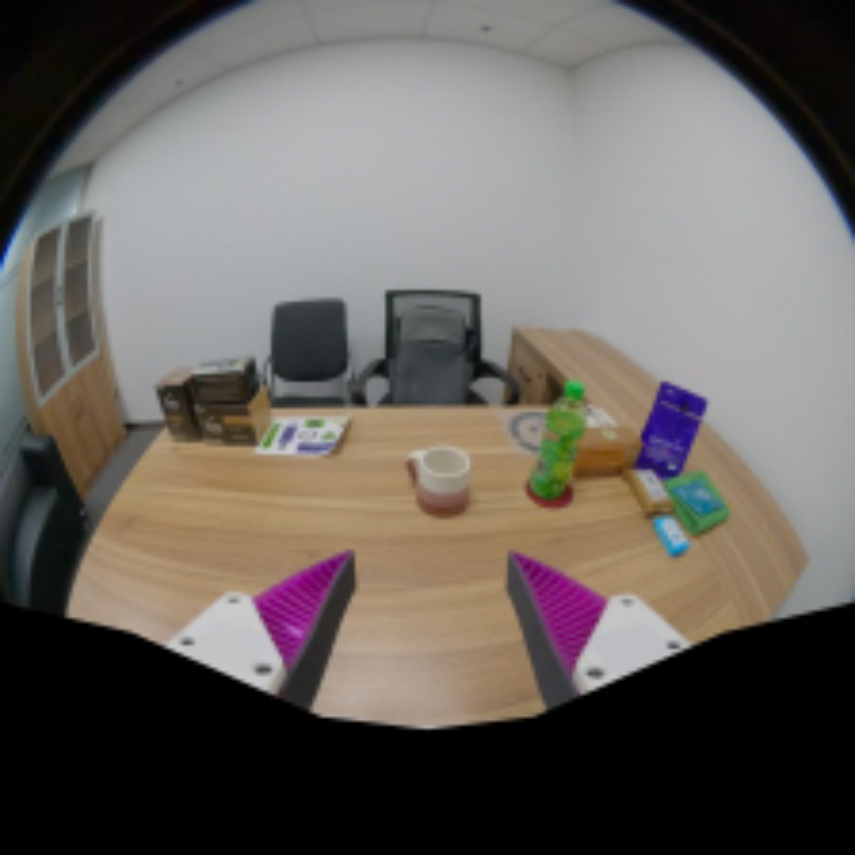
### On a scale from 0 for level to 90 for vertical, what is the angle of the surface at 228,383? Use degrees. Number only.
86

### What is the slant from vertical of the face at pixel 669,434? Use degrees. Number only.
11

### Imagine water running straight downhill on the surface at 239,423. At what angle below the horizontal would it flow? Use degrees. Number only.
89

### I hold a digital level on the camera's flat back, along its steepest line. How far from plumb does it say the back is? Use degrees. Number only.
33

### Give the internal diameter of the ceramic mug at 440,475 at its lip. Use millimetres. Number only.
64

